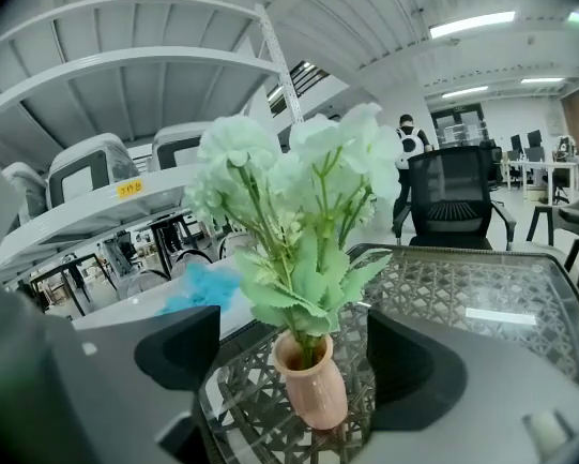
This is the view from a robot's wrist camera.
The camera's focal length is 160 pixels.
Input: Depth check: which is nearer the camera, the flowers at (292, 179) or the spot at (167, 359)?
Output: spot at (167, 359)
Input: nearer the camera? the spot at (150, 191) or the spot at (335, 349)
Output: spot at (335, 349)
Input: how much further is the spot at (431, 290) than the spot at (186, 353) from the cam
In millimetres, please. Just the number.
Output: 215
Input: Depth reading at the spot at (264, 343), in millimetres? Just the number.
Output: 275
Input: For this image, determine the depth of the spot at (349, 134). In millimetres, please. Just the number.
Output: 64
Input: Could you tell me how far apart the flowers at (292, 179) and the spot at (167, 359) really are, in millimetres? Just the number.
Output: 91
Input: What's the length of the vector from the spot at (150, 191) to the spot at (431, 290), in millimetres? Just the number.
Output: 648
